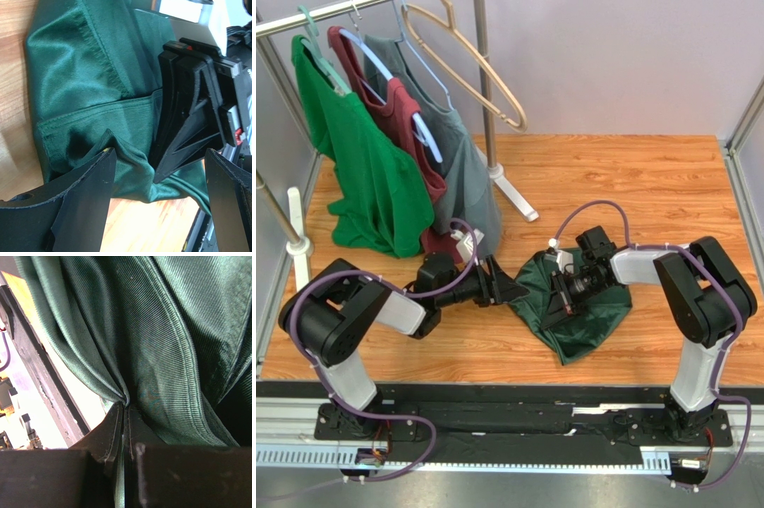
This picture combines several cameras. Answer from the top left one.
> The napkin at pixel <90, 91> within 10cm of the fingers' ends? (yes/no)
yes
